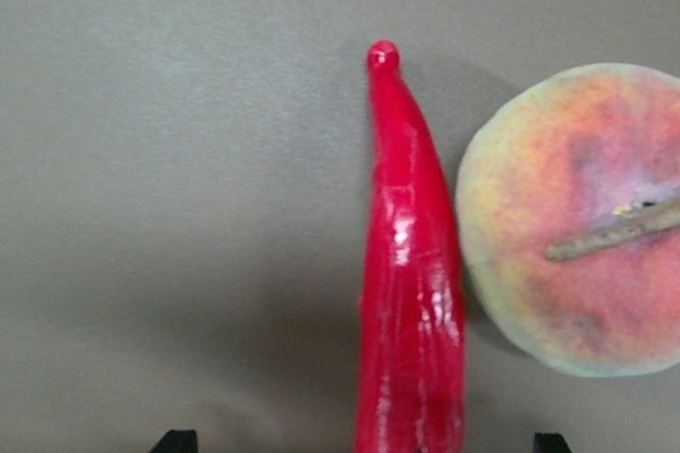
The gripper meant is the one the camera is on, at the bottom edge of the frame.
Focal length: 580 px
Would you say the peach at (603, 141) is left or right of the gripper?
right
